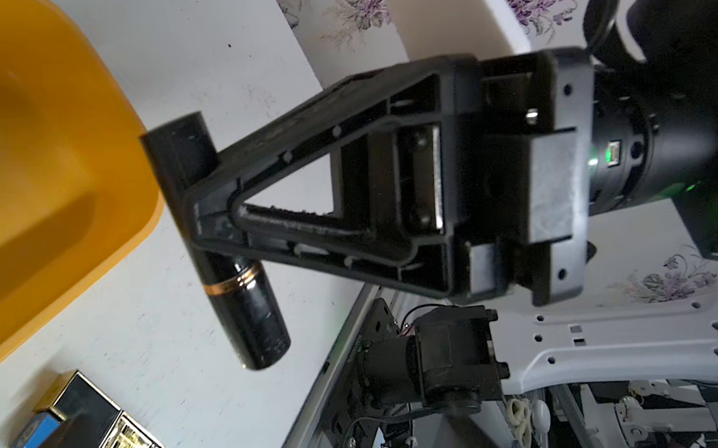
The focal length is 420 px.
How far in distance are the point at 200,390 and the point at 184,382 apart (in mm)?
16

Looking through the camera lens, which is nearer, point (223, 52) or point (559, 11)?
point (223, 52)

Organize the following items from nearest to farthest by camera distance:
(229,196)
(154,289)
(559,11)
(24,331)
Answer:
(229,196) → (24,331) → (154,289) → (559,11)

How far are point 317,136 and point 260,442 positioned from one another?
0.31m

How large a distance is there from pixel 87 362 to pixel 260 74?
371 mm

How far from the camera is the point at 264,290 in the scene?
5.07 inches

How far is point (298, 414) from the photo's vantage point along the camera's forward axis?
398 mm

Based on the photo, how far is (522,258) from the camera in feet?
0.45

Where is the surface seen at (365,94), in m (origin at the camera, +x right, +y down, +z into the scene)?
(0.001, -0.034, 0.120)

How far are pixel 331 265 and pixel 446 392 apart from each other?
34.8cm

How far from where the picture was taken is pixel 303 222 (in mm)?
128

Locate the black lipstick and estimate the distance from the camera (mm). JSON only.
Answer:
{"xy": [250, 309], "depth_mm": 127}

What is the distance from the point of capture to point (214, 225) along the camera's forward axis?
0.379 feet

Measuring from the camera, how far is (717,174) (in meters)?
0.17

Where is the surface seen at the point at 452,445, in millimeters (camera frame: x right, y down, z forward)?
(18, 42, 94)

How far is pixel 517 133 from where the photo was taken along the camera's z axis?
12.6cm

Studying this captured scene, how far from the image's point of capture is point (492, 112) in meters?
0.13

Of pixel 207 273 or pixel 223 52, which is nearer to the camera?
pixel 207 273
